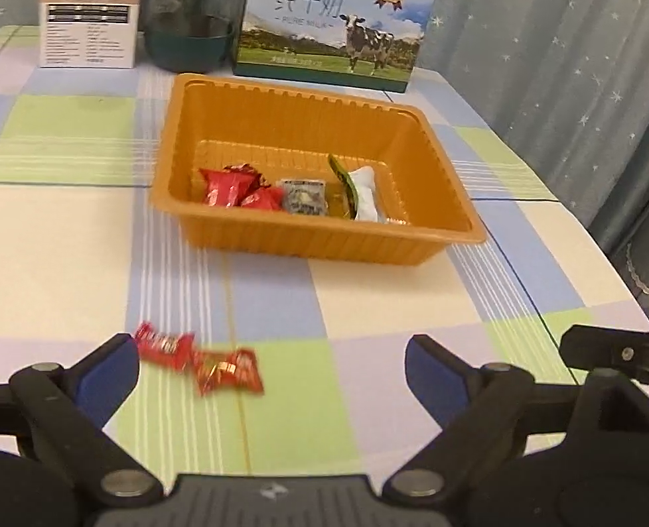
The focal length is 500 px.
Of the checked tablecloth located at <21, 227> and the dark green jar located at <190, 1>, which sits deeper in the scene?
dark green jar

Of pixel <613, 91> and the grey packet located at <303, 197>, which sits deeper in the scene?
pixel <613, 91>

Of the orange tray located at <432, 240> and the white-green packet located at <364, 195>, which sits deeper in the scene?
white-green packet

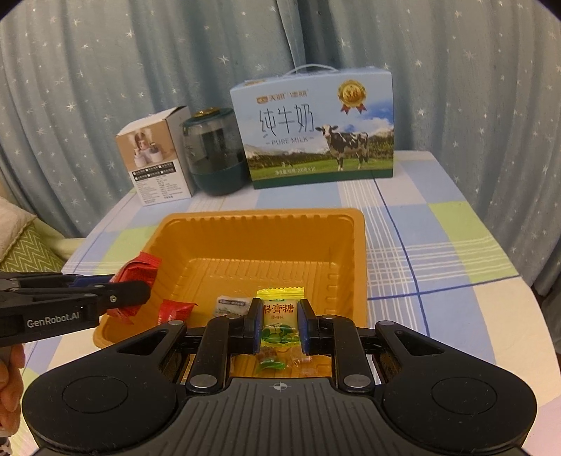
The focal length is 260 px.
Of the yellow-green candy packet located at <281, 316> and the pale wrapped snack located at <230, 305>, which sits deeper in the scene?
pale wrapped snack

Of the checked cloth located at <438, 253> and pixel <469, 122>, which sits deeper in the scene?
pixel <469, 122>

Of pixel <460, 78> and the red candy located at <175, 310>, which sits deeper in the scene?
pixel <460, 78>

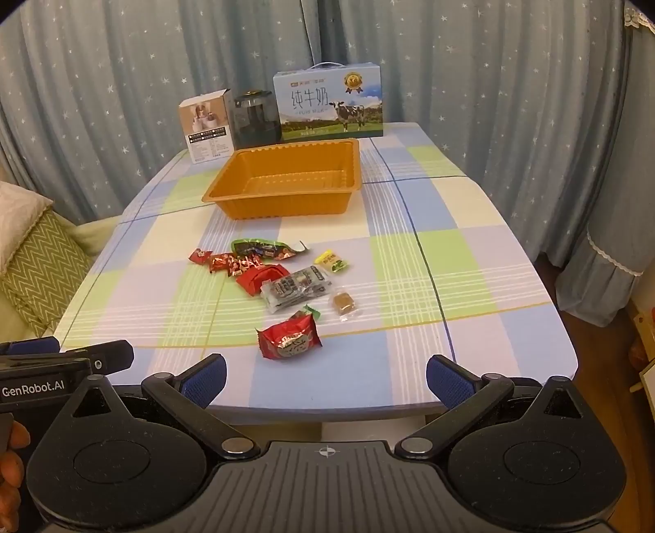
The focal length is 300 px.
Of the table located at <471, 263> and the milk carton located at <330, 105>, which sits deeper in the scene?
milk carton

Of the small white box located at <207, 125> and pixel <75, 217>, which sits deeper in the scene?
pixel <75, 217>

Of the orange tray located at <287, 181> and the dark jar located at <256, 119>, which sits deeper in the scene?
dark jar

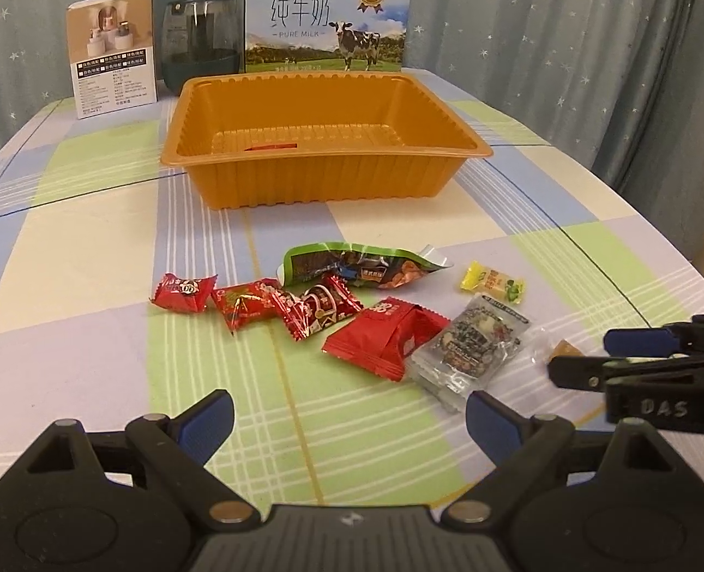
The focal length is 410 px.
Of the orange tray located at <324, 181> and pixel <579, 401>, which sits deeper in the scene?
orange tray located at <324, 181>

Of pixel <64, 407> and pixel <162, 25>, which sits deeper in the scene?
pixel <162, 25>

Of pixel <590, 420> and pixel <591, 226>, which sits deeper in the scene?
pixel <591, 226>

